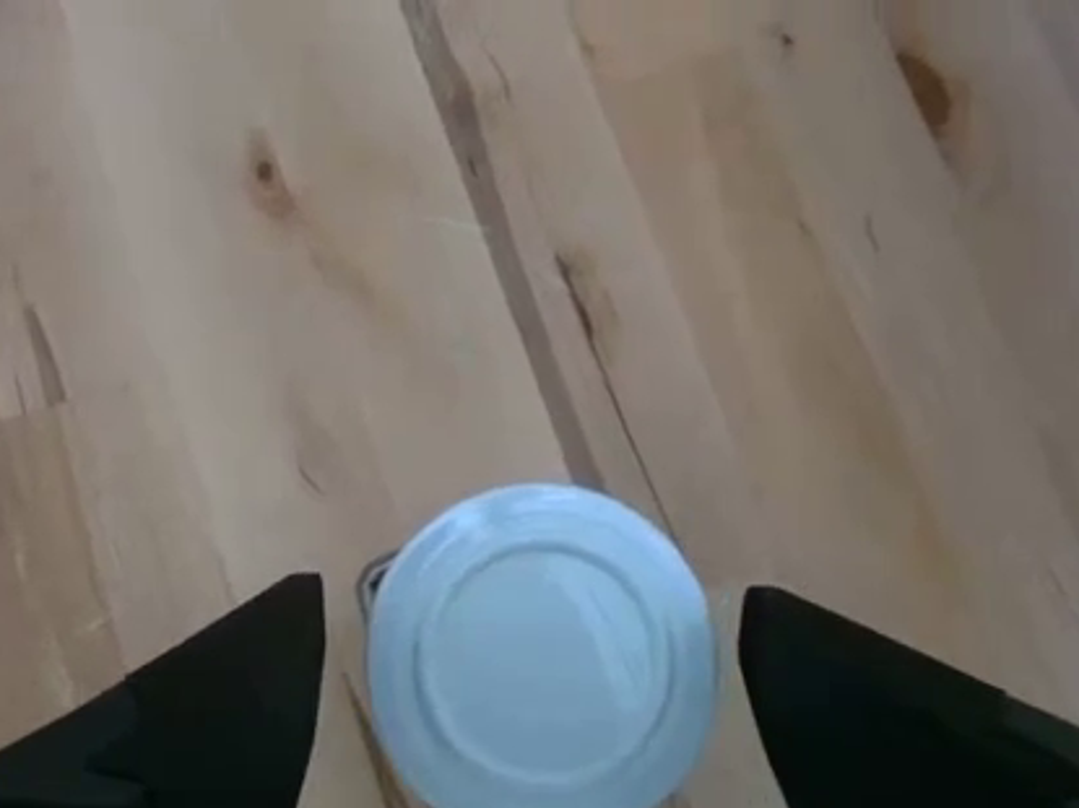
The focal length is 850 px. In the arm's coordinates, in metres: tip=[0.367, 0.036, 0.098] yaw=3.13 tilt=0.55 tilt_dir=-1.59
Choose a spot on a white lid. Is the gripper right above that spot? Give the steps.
White lid: at (539, 661)
Where the gripper would land: (539, 618)
Gap right in the image: about -0.001 m
Gap up in the image: about -0.006 m
Image right, in the arm's axes = (cos(yaw), sin(yaw)) = (cos(3.13), sin(3.13)) = (-1.000, 0.012)
Image up, in the arm's axes = (-sin(yaw), cos(yaw)) = (-0.012, -1.000)
Move = gap right * image right + gap up * image up = -0.001 * (-1.000, 0.012) + (-0.006) * (-0.012, -1.000) = (0.001, 0.006) m
Goal = tip + move = (0.367, 0.036) + (0.001, 0.006) = (0.368, 0.042) m
Length of the move = sqrt(0.001^2 + 0.006^2) = 0.006 m
Lined up (within 0.02 m)? 0.006 < 0.02, so yes
